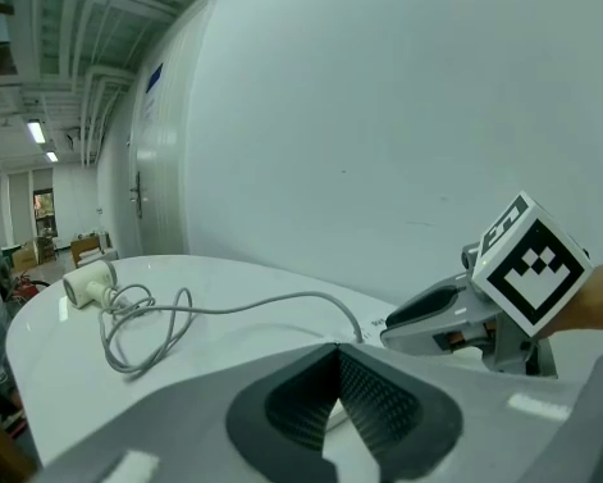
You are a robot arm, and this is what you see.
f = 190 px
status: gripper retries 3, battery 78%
How far does the camera sit from the spot at pixel (490, 313)? Answer: approx. 0.096 metres
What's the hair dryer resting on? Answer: the white table
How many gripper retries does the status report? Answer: It reports 3 gripper retries.
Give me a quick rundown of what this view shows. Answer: A wrist or hand-held gripper view of a white table with a corded hair dryer on it, a second gripper with a marker cube at right, and a room stretching back on the left.
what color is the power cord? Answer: The cord is grey.
what's the real distance the wall @ (434, 110) to the spot at pixel (156, 201) Answer: approx. 1.281 metres
Could you estimate how far the wall @ (434, 110) is from the camera? Answer: approx. 0.256 metres
